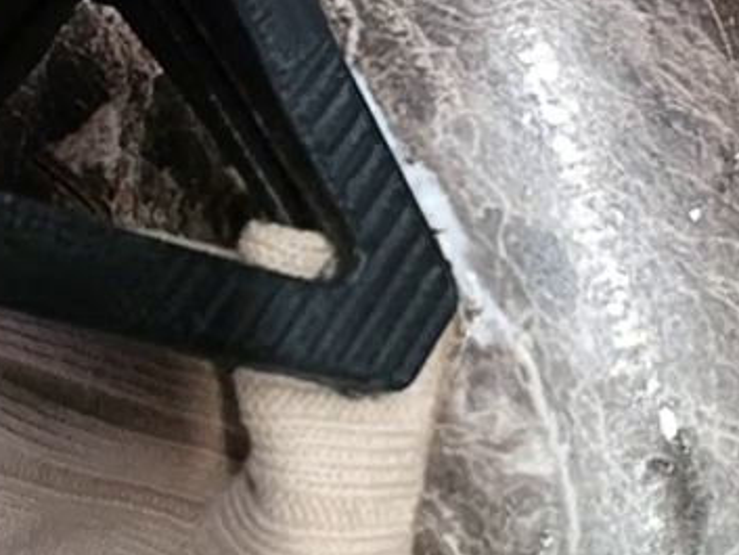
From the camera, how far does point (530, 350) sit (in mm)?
108

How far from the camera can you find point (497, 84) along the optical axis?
11.7 cm

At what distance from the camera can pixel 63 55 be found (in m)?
0.124

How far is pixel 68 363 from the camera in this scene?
0.102m

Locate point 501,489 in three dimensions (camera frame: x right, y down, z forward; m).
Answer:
(0.020, 0.032, 0.104)

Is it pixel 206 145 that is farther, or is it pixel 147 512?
pixel 206 145

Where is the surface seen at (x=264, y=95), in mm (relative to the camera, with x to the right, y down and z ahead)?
(-10, -18, 69)

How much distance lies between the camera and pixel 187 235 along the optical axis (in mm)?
115

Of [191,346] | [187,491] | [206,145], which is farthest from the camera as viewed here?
[206,145]

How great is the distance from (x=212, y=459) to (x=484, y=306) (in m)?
0.047

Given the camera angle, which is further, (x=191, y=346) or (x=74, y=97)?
(x=74, y=97)

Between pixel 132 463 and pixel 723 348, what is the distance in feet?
0.307

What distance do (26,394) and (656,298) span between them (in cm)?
10.1

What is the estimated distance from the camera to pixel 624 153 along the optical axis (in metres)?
0.113

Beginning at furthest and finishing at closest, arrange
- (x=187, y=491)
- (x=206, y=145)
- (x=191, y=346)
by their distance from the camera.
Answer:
1. (x=206, y=145)
2. (x=187, y=491)
3. (x=191, y=346)

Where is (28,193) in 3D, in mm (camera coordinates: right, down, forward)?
(-61, -15, 118)

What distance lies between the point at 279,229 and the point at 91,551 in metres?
0.058

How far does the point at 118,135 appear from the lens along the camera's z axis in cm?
11.9

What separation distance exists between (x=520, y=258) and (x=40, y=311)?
0.074 m

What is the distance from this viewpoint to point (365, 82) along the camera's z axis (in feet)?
0.388

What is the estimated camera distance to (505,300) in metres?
0.110

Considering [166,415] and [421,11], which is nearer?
[166,415]
